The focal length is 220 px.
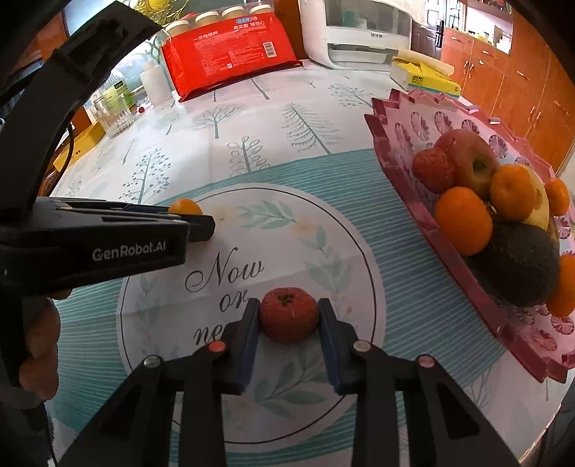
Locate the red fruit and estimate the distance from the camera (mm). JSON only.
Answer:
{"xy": [289, 315], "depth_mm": 102}

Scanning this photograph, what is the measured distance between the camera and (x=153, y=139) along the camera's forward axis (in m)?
0.276

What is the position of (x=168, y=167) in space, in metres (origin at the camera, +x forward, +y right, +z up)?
(0.223, -0.144, 0.095)

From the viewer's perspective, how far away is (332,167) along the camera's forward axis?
0.192 m

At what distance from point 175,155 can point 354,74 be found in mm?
407

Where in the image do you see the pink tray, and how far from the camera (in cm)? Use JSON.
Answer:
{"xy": [403, 119], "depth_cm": 14.3}

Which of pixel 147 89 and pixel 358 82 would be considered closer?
pixel 358 82

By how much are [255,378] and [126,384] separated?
0.079m

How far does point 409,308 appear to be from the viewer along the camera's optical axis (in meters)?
0.122

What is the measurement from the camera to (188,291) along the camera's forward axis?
0.466 feet

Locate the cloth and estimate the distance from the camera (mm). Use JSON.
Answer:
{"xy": [323, 169], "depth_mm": 191}

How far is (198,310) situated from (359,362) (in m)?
0.109

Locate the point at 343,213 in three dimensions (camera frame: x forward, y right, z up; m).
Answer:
(0.164, 0.042, 0.026)

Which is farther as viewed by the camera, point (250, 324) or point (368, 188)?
point (368, 188)

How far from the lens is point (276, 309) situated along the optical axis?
0.344 feet

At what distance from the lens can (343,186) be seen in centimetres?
17.9

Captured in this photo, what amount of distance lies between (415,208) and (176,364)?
111mm

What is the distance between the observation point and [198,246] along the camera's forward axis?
161mm

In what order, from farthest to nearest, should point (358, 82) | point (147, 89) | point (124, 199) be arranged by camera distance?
1. point (147, 89)
2. point (358, 82)
3. point (124, 199)

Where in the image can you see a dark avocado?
(524, 265)

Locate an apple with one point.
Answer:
(470, 161)

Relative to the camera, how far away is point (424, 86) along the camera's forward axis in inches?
11.03
